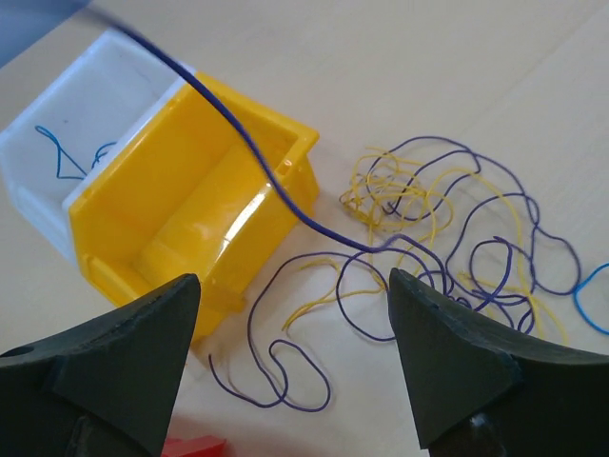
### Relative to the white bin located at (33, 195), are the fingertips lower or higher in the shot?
lower

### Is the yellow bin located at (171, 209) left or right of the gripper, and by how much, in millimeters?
111 to the left

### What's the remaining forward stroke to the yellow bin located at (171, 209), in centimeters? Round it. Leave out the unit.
14

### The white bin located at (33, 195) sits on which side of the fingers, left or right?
left

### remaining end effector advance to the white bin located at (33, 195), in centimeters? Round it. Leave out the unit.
15

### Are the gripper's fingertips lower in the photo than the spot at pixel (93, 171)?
yes

